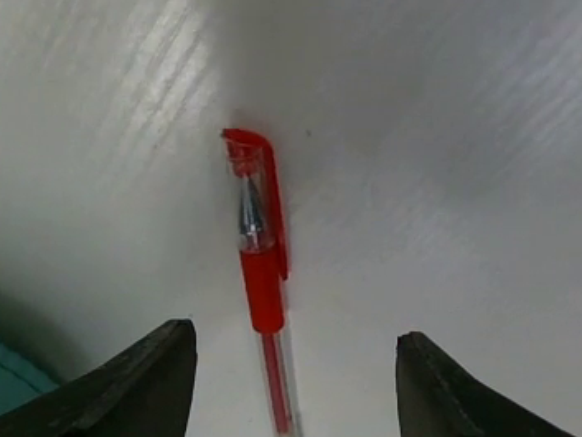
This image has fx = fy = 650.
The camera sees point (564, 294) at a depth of 19.6 cm.
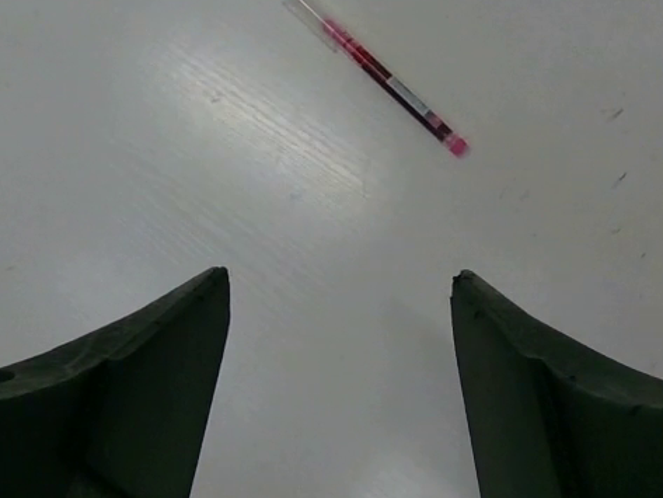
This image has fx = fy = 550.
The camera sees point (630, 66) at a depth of 28.8 cm.
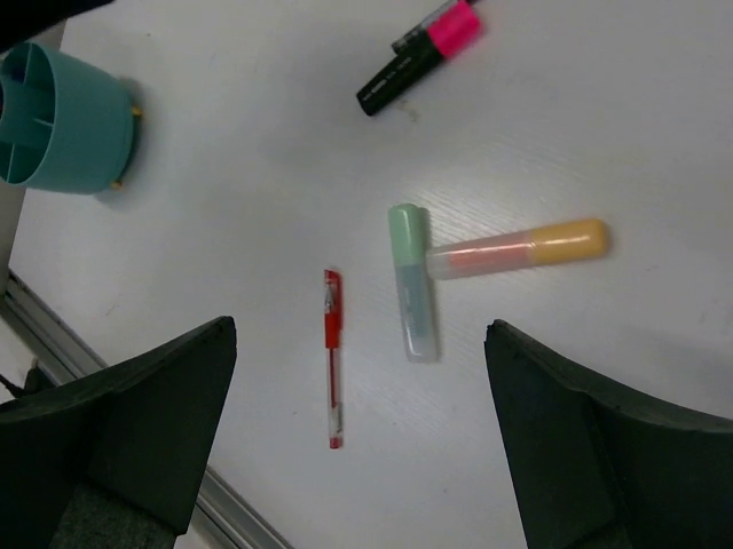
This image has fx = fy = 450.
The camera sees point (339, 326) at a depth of 37.6 cm.
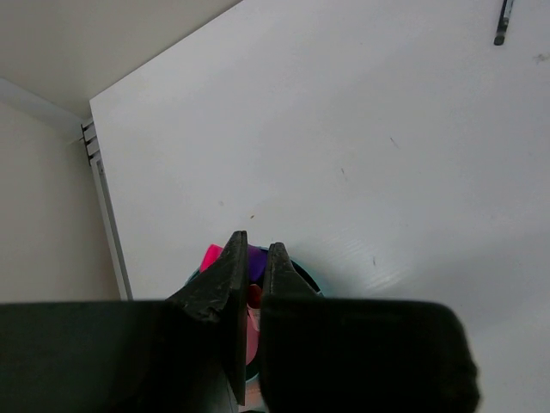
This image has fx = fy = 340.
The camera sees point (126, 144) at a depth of 50.2 cm.
